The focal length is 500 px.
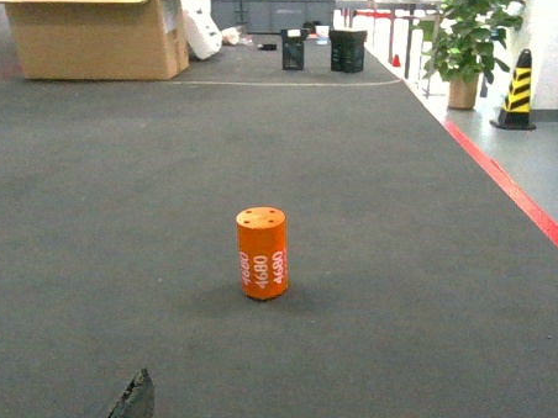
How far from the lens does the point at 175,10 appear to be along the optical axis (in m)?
1.659

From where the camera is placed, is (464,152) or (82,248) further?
(464,152)

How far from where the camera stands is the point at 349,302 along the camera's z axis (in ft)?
1.489

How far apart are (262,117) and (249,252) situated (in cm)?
72.9

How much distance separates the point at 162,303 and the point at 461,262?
12.32 inches

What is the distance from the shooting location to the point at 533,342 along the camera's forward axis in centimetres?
39.6

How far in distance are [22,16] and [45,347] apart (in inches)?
55.37

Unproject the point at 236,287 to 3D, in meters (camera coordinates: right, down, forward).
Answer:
(-0.042, 0.078, 0.482)

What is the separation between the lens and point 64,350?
0.407m

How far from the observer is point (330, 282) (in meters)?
0.487

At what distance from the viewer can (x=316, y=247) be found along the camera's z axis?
1.839 feet

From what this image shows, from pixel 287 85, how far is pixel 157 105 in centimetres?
41.3

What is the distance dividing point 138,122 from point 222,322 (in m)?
0.773

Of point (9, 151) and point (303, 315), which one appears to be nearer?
point (303, 315)

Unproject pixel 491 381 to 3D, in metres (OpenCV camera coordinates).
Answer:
(0.161, 0.131, 0.356)

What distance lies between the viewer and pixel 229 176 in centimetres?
78.5

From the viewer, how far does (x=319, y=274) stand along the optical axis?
503 millimetres

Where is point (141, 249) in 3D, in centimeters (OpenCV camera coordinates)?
(-15.5, 4.7, 56.6)

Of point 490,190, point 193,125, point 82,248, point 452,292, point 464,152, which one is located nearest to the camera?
point 452,292

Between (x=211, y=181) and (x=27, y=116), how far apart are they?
0.649 metres

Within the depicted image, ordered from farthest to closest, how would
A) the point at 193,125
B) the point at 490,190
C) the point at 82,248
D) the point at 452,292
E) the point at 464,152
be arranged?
1. the point at 193,125
2. the point at 464,152
3. the point at 490,190
4. the point at 82,248
5. the point at 452,292

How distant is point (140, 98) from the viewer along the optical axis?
1.344 metres

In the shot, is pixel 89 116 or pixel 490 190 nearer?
pixel 490 190
